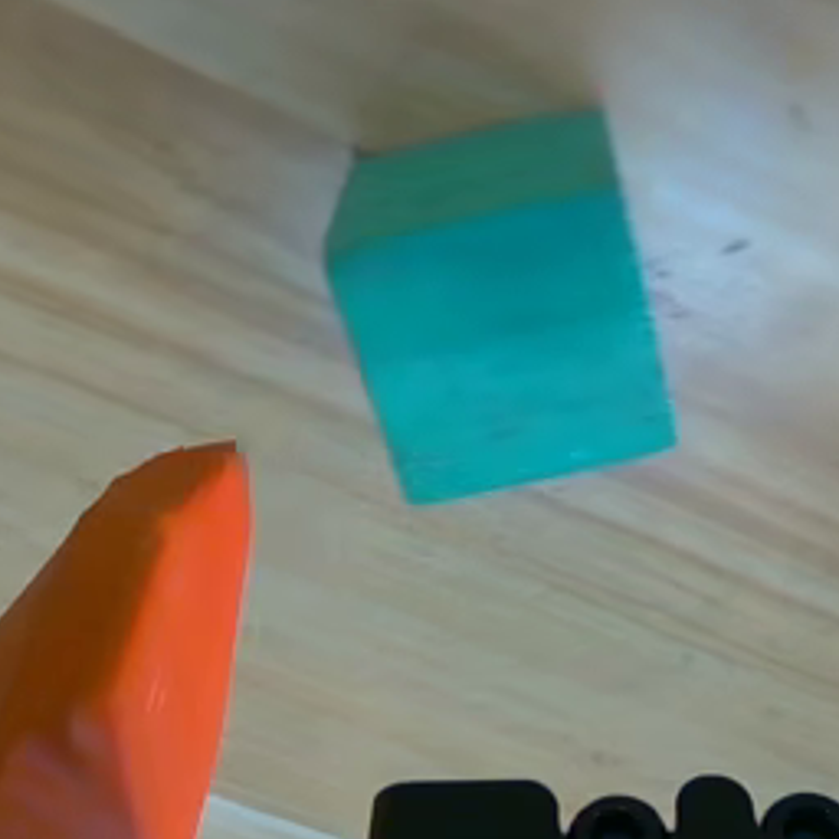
narrower than 6.4 cm, the teal-green cube? True or false?
Answer:
True.
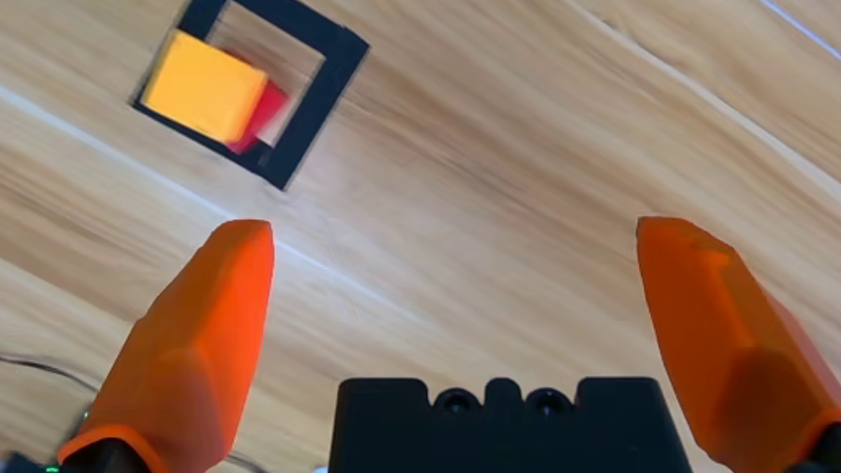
narrower than 2 cm, the yellow cube? True or false?
Answer:
False.
